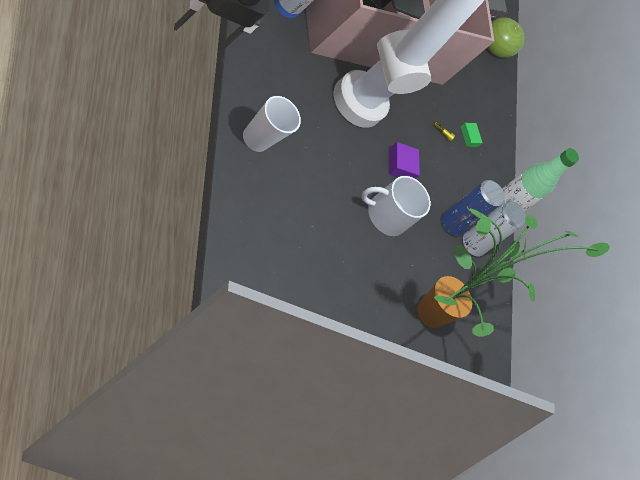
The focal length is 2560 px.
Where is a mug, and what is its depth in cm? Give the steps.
Position in the image: (397, 205)
Endpoints: (370, 217), (427, 193)
Size in pixels = sqrt((427 - 370)^2 + (217 - 193)^2) = 62 px
Physical size: about 11.3 cm
Distance from the camera = focal length * physical size / size in pixels = 2560 * 11.3 / 62 = 466.6 cm
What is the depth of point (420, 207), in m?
4.66
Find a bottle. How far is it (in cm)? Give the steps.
Position in the image: (538, 180)
Endpoints: (531, 166), (550, 191)
Size in pixels = sqrt((550 - 531)^2 + (191 - 166)^2) = 31 px
Physical size: about 5.9 cm
Distance from the camera = focal length * physical size / size in pixels = 2560 * 5.9 / 31 = 487.2 cm
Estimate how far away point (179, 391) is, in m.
4.53
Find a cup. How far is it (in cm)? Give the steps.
Position in the image: (272, 124)
Endpoints: (249, 147), (292, 104)
Size in pixels = sqrt((292 - 249)^2 + (147 - 104)^2) = 61 px
Physical size: about 10.9 cm
Distance from the camera = focal length * physical size / size in pixels = 2560 * 10.9 / 61 = 457.4 cm
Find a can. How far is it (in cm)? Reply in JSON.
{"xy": [507, 222], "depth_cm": 465.0}
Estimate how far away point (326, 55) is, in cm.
476.7
